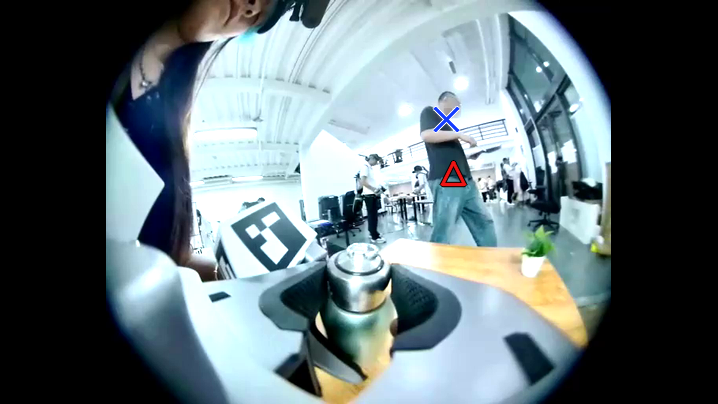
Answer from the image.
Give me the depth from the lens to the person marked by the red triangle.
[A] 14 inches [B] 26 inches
B

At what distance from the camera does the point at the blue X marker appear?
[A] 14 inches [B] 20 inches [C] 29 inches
C

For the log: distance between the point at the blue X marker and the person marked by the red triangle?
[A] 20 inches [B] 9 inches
A

